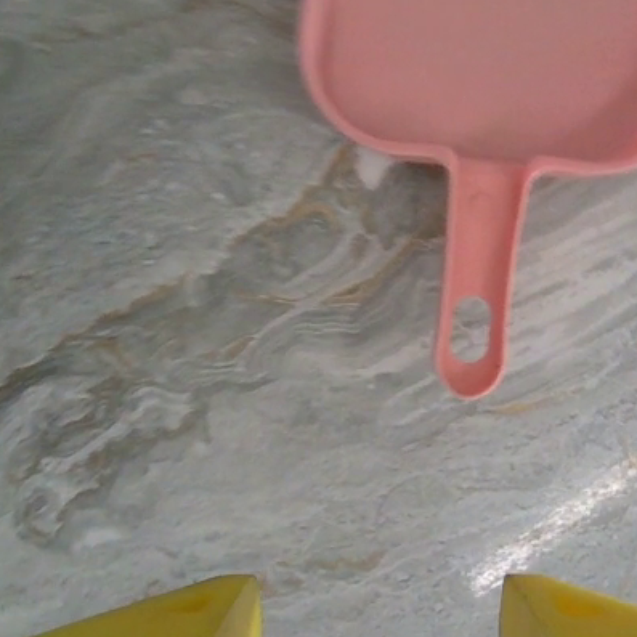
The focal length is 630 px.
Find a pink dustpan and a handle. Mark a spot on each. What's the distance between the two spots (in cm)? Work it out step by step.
Pink dustpan: at (503, 84), depth ≈ 23.5 cm
Handle: at (485, 191), depth ≈ 21.8 cm
Offset across the image ≈ 4.7 cm
Depth offset = 23.5 − 21.8 = 1.7 cm
Total distance = √(offset across the image² + depth offset²) = √(4.7² + 1.7²) = 5.0 cm
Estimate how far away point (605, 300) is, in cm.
24.9
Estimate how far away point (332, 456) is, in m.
0.266
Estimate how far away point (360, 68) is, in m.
0.237
